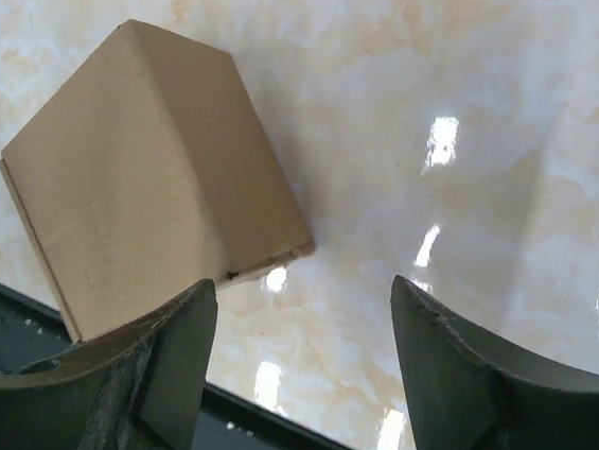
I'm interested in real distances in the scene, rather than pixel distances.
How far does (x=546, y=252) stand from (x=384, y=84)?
3.61 inches

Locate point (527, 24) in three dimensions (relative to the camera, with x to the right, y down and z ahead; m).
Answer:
(0.081, -0.071, 0.143)

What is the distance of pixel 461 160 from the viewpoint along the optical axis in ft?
0.53

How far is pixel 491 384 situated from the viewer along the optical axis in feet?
0.22

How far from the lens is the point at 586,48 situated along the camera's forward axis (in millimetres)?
136

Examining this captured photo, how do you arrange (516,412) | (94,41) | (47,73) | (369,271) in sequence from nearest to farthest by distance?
(516,412) → (369,271) → (94,41) → (47,73)

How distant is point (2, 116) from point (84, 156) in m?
0.19

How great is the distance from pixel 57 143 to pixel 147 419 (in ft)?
0.48

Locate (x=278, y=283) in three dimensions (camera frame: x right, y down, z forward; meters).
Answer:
(-0.011, 0.030, 0.215)

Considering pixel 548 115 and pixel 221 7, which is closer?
pixel 548 115

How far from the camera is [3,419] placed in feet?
0.16

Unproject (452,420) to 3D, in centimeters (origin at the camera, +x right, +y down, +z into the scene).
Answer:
(3.2, 4.1, 8.5)

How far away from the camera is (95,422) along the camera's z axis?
0.06m

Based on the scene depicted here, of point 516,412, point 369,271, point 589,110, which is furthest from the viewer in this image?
point 369,271

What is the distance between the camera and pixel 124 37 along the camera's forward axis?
156 millimetres

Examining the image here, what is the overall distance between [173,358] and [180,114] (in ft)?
0.32

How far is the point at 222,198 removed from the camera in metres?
0.16

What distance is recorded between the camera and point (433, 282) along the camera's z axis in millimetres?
176

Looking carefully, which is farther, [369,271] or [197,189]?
[369,271]

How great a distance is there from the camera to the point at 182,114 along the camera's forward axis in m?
0.16

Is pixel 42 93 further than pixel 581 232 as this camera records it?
Yes

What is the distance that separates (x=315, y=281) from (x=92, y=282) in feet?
0.33

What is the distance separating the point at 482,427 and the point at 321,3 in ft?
0.56
